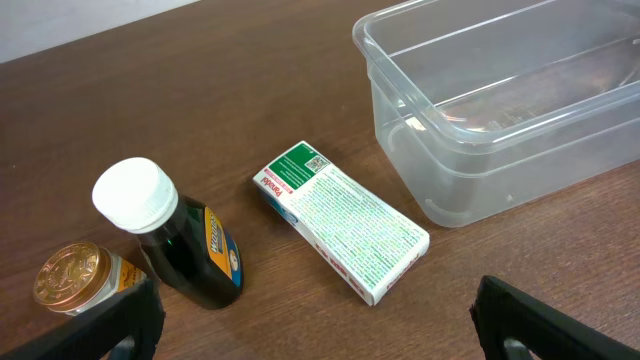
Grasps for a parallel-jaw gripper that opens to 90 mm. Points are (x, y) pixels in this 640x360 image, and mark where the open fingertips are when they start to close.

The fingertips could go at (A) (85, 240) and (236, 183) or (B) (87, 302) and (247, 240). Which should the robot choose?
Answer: A

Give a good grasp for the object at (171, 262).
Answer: [[108, 239], [215, 202]]

